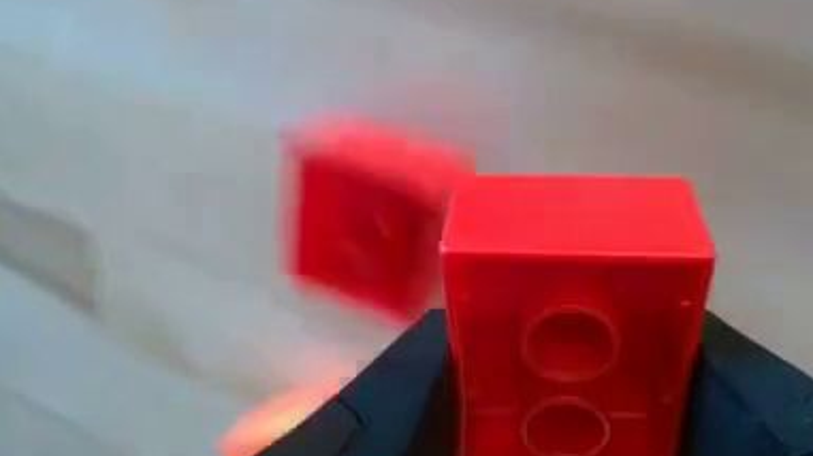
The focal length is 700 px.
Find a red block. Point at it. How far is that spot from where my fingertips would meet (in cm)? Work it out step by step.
Where the fingertips would meet: pixel (556, 336), depth: about 10.9 cm
Red block: pixel (577, 254), depth: about 7.8 cm
Ahead = object depth - fingertip depth = 7.8 - 10.9 = -3.1 cm
Right of the fingertips: about -0.1 cm
Down from the fingertips: about -1.4 cm
Straight-line distance = sqrt(ahead^2 + right^2 + down^2) = sqrt((-3.1)^2 + (-0.1)^2 + (-1.4)^2) = 3.4 cm
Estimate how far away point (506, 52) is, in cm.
13.5
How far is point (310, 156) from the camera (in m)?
0.132
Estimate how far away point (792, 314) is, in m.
0.134
